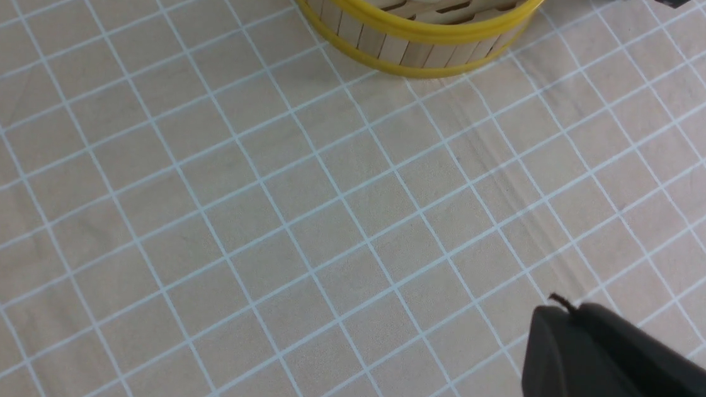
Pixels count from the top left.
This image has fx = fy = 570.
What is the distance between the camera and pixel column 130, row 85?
43.2 cm
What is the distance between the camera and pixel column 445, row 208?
44.2 cm
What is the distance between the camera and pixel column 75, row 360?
37.5 cm
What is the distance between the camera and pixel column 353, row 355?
40.1 cm
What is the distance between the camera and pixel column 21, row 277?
38.4 cm
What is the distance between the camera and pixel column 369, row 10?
40.6 cm
